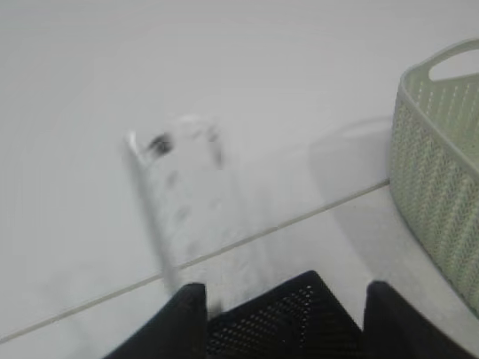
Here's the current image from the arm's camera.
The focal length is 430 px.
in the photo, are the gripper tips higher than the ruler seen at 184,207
No.
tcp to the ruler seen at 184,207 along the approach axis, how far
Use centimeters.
18.8 cm or so.
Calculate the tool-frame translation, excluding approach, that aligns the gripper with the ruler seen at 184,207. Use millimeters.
Go 70 mm left and 46 mm down.
